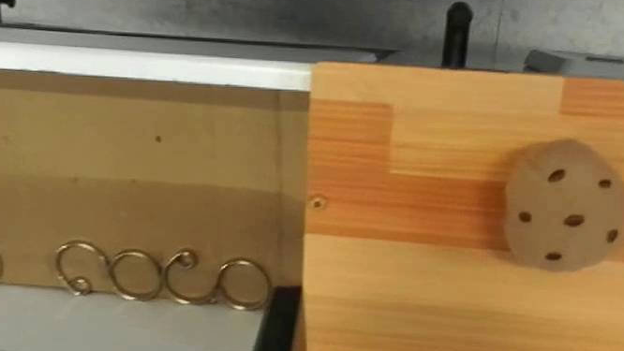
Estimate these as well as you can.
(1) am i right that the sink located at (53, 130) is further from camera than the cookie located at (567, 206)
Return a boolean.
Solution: true
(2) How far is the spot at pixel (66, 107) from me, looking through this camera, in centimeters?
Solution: In this image, the depth of the spot at pixel (66, 107) is roughly 42.8 cm.
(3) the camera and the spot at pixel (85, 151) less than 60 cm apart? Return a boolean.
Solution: true
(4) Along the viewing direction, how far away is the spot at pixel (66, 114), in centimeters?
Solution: The distance between the lens and the spot at pixel (66, 114) is 43.0 cm.
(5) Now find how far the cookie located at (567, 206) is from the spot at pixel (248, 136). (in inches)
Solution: The distance of the spot at pixel (248, 136) from the cookie located at (567, 206) is about 7.9 in.
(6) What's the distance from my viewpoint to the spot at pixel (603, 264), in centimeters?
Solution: The spot at pixel (603, 264) is at a depth of 29.0 cm.
